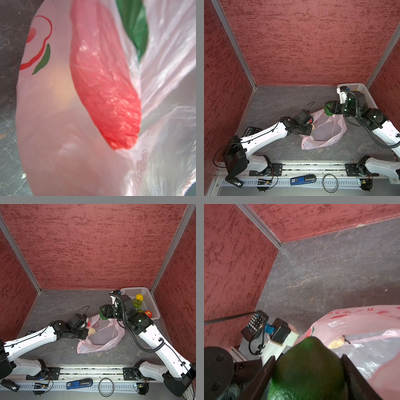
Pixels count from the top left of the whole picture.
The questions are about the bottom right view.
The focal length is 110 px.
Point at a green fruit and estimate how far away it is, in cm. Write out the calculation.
Location: (307, 366)
Edges: (274, 368), (343, 368)
Span in the image = 343 - 274 = 69 px
Real span ≈ 5.0 cm
Depth = focal length · real span / span in the image = 110 · 5.0 / 69 = 8.0 cm
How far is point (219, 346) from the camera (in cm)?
62.2
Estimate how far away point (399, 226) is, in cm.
39.9
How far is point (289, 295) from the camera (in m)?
0.574
